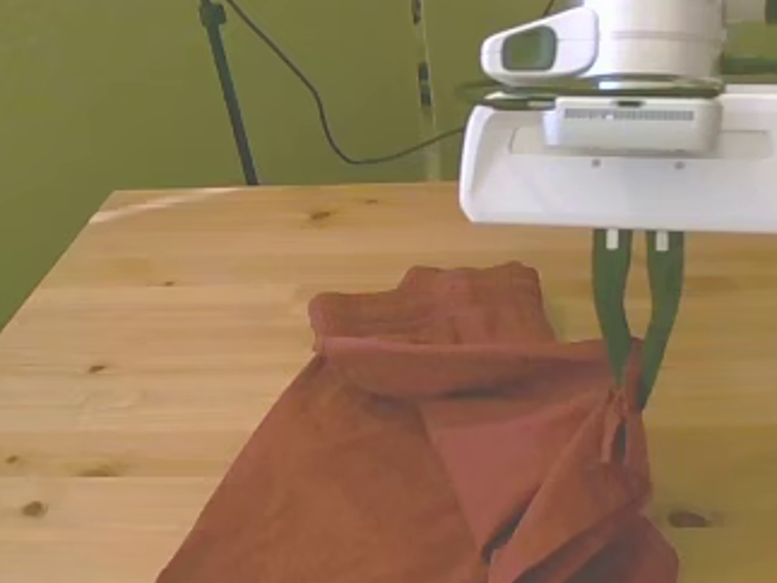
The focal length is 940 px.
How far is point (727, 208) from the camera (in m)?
0.50
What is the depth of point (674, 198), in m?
0.50
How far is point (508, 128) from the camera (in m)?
0.52
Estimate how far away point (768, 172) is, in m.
0.49
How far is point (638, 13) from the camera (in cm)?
47.5
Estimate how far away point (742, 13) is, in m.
0.58
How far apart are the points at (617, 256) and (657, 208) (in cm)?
3.6
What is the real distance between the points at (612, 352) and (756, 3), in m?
0.23
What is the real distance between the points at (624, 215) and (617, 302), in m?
0.05
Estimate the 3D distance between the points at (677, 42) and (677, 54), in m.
0.006
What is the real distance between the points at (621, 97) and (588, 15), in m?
0.05
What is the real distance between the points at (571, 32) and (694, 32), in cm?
6.3
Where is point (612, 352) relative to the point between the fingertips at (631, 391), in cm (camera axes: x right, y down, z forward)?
-1.2, -2.3, -1.0
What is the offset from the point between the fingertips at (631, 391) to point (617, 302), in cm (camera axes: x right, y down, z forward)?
-0.9, -5.1, -1.3
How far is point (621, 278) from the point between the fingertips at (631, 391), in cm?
6.6
